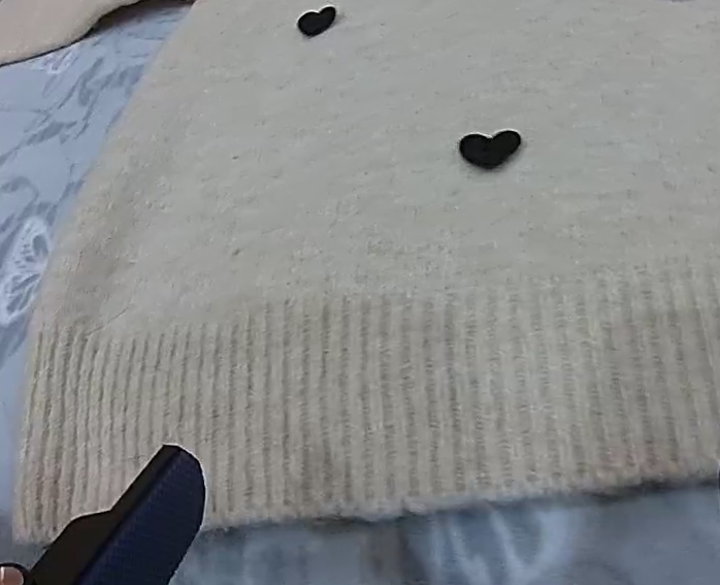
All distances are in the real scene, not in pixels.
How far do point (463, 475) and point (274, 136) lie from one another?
143 millimetres

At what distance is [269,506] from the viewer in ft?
0.47

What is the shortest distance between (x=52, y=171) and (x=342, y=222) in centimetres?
16.7

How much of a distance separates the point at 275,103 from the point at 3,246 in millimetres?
137

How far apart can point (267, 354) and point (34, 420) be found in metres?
0.09

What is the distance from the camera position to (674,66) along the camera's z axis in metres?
0.19

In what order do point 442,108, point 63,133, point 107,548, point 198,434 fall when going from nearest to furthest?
point 107,548, point 198,434, point 442,108, point 63,133

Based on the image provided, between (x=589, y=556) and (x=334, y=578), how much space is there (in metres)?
0.06

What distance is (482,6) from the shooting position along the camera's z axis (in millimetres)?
242

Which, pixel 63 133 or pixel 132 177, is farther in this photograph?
pixel 63 133

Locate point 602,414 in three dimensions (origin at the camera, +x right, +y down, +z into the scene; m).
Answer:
(0.053, 0.028, 0.132)

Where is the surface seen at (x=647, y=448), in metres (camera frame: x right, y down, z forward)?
(0.061, 0.034, 0.125)

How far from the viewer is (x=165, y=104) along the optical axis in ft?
0.86

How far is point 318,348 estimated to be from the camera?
0.544 ft

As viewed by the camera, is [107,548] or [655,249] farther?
[655,249]

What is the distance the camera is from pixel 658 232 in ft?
0.51

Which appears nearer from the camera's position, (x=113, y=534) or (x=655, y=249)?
(x=113, y=534)

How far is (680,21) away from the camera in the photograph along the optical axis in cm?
20.6

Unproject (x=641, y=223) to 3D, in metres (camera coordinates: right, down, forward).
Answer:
(0.075, -0.018, 0.158)

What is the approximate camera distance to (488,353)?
15.0 cm

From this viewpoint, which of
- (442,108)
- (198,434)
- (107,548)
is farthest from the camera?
(442,108)

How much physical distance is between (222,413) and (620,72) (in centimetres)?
16.8

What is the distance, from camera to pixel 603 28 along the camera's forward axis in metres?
0.21
